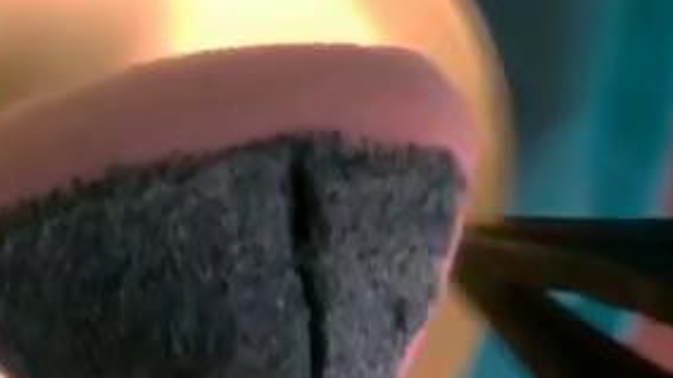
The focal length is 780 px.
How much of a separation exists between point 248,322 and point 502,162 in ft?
0.47

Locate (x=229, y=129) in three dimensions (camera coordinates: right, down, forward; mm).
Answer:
(-11, -6, 76)

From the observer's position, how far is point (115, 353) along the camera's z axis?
0.246 feet

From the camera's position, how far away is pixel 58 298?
0.07 meters

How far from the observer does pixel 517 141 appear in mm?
207

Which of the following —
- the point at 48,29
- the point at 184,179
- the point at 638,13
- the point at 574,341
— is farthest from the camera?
the point at 638,13

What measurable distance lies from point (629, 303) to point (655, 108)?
0.318 ft

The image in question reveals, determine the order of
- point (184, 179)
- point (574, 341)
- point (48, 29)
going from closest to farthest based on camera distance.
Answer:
1. point (184, 179)
2. point (48, 29)
3. point (574, 341)

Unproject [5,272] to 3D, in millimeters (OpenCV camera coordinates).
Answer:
(-33, 8, 75)

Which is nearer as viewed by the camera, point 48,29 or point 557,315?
point 48,29

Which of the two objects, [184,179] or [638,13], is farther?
[638,13]

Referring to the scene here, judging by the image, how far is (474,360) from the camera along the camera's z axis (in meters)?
0.24

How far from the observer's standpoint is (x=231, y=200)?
73 millimetres

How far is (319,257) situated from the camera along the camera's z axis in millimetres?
76

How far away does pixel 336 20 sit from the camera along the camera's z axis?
0.15 meters

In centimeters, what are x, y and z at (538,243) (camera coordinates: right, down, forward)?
(4.3, 1.2, 17.1)

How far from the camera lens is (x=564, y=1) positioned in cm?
19.6

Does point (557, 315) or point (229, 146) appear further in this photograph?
point (557, 315)

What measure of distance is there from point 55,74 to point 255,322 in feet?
0.23

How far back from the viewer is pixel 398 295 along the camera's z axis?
0.269 ft

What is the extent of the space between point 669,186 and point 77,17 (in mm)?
211
